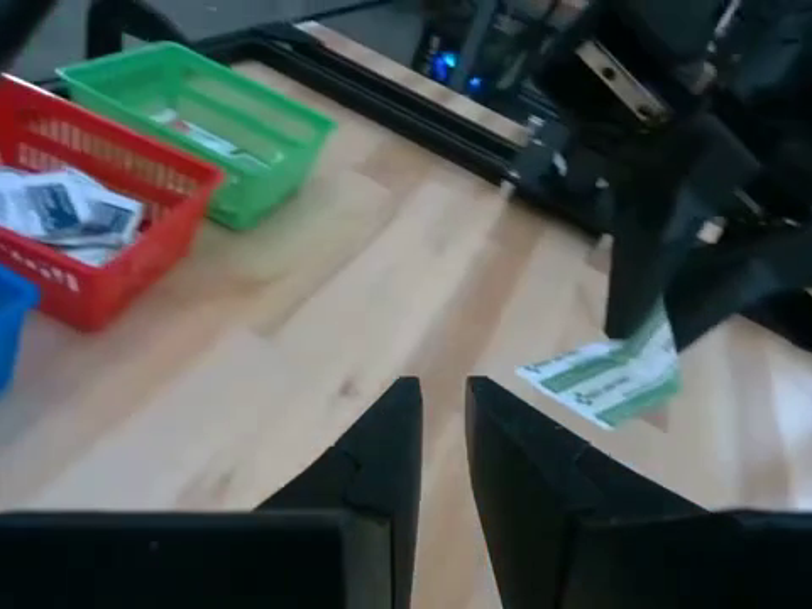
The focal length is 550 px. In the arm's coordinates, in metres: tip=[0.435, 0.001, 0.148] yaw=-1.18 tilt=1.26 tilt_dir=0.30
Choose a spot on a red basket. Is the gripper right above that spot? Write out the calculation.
Red basket: pixel (22, 129)
Where the gripper would land: below the picture
Offset right in the picture: about -0.220 m
Offset up in the picture: about 0.254 m
Picture right, in the arm's axes = (cos(yaw), sin(yaw)) = (cos(-1.18), sin(-1.18)) = (0.381, -0.925)
Picture up, in the arm's axes = (-sin(yaw), cos(yaw)) = (0.925, 0.381)
Move = offset right * picture right + offset up * picture up = -0.220 * (0.381, -0.925) + 0.254 * (0.925, 0.381) = (0.151, 0.300) m
Target = tip + move = (0.435, 0.001) + (0.151, 0.300) = (0.586, 0.301) m
Length of the move = sqrt(0.151^2 + 0.300^2) = 0.336 m
Lined up (within 0.02 m)? 0.336 >= 0.02, so no
